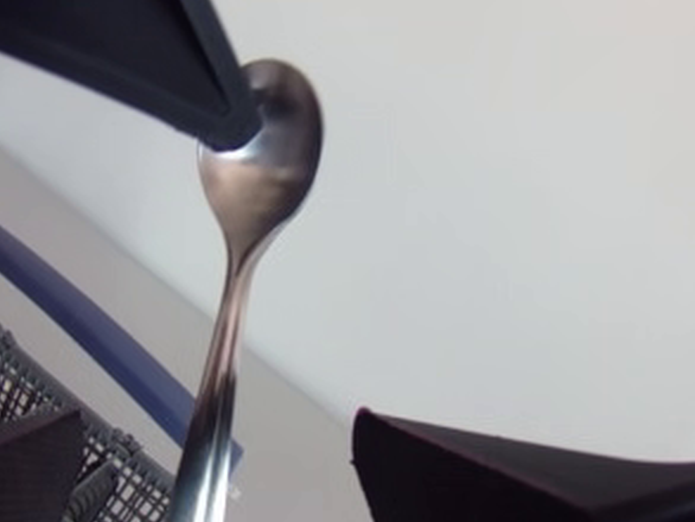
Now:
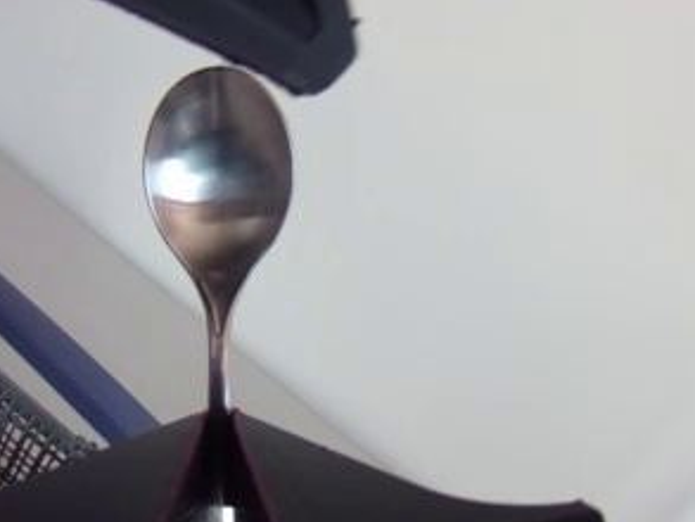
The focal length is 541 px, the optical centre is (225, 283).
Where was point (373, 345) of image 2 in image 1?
[400, 359]
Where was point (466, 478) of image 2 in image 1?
hidden
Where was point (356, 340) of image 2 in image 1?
[383, 355]
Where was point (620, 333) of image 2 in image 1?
[640, 339]
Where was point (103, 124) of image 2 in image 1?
[135, 151]
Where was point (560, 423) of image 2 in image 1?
[585, 431]
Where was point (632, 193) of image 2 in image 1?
[646, 200]
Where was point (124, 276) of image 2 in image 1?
[157, 296]
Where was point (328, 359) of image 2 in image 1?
[356, 374]
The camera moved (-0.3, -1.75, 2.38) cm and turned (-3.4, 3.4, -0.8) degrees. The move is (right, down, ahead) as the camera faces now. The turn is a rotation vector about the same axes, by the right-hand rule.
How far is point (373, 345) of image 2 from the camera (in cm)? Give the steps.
In image 1: (400, 359)
Lens distortion: too large to triangulate
Estimated depth ≈ 67.4 cm
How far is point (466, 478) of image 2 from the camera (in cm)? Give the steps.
In image 1: hidden, so can't triangulate
Estimated depth ≈ 65.8 cm
